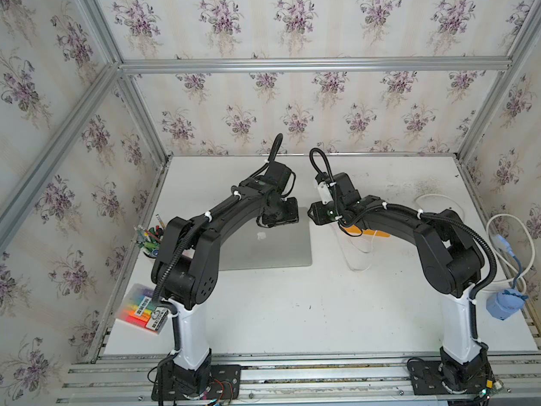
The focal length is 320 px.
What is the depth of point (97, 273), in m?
0.865
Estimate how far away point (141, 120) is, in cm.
107.7
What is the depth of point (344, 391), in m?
0.731
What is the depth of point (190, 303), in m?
0.522
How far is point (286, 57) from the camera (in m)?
0.977
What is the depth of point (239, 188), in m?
0.674
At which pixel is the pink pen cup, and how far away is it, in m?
(148, 239), 0.854 m
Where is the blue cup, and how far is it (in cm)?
(501, 304), 80.3 cm
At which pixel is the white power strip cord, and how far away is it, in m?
(532, 253), 0.908 m
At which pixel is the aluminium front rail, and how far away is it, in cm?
(523, 379), 76.2 cm
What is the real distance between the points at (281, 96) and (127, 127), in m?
0.519
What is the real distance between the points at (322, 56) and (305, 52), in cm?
5.7
